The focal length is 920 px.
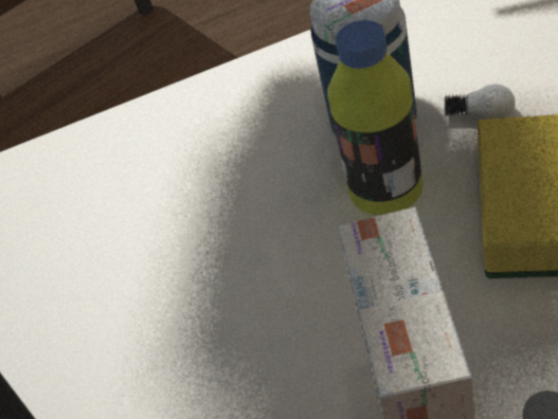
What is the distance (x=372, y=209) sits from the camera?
2.111 ft

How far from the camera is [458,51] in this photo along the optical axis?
74.0 centimetres

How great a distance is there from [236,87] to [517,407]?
36.1cm

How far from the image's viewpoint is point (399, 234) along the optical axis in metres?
0.42

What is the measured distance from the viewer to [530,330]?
56.5 cm

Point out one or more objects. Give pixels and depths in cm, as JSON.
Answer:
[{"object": "sponge", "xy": [540, 196], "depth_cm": 58.5}, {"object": "bottle", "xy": [374, 121], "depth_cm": 57.7}, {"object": "box", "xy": [408, 329], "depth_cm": 38.5}, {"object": "bulb", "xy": [482, 102], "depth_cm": 66.4}]

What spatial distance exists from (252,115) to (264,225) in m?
0.12

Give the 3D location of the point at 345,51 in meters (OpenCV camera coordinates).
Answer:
(0.040, -0.095, 0.553)

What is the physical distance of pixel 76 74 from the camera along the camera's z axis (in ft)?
5.23

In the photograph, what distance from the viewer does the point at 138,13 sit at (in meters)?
1.67

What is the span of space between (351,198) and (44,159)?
0.876 ft

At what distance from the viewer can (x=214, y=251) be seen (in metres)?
0.66

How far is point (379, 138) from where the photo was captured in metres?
0.59

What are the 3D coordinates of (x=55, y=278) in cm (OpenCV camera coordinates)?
(-16.4, 5.0, 66.9)

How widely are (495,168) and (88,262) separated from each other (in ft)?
0.98
